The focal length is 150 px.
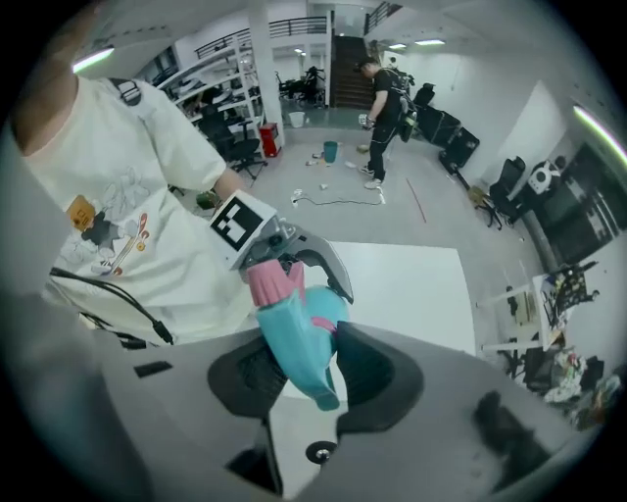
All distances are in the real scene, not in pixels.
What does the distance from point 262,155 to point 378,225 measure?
2.150m

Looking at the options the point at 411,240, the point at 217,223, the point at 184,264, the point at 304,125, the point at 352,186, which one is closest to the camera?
the point at 217,223

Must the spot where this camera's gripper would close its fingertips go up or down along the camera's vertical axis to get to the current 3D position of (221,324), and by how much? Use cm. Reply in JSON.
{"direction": "down", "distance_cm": 13.1}

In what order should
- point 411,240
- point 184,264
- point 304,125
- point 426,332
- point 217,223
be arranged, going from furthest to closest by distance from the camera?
point 304,125
point 411,240
point 426,332
point 184,264
point 217,223

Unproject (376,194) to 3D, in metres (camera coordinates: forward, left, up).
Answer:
(1.875, -0.826, 0.779)

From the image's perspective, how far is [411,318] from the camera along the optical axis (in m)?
0.496

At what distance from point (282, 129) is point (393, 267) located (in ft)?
9.563

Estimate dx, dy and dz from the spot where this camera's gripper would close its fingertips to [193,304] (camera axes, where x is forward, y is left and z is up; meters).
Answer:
(0.132, 0.242, -0.054)

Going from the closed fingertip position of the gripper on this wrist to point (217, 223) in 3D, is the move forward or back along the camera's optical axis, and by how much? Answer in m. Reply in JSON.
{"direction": "forward", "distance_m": 0.051}

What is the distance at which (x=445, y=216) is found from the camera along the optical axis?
1.744 metres

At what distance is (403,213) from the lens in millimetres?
1742

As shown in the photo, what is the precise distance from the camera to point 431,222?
1.691 m

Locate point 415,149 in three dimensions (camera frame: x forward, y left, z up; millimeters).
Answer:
(2514, -2193, 2250)

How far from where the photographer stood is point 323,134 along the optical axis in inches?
98.61

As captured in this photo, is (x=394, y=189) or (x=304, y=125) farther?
(x=304, y=125)

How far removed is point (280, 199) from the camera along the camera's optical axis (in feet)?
5.983

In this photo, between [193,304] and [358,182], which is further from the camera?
[358,182]

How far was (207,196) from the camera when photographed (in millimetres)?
1614

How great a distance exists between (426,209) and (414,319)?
1.963 m

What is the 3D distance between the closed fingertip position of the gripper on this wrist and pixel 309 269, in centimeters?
49.9

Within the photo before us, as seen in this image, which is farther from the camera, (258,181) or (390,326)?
(258,181)

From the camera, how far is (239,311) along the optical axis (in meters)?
0.357

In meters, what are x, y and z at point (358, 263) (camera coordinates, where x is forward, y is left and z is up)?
(0.611, -0.176, -0.051)

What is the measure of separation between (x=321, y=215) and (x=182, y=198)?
7.821ft

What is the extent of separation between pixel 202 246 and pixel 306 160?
2.467 metres

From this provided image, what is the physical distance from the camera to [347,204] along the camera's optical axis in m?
1.784

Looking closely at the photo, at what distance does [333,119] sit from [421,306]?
3925 millimetres
